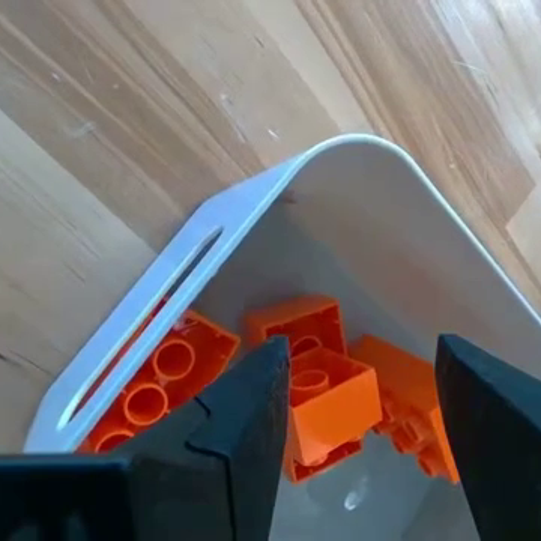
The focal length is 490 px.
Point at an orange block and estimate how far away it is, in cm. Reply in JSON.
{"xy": [414, 427], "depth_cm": 16.3}
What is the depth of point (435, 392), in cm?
16.3
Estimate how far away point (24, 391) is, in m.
0.16
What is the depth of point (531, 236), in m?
0.27
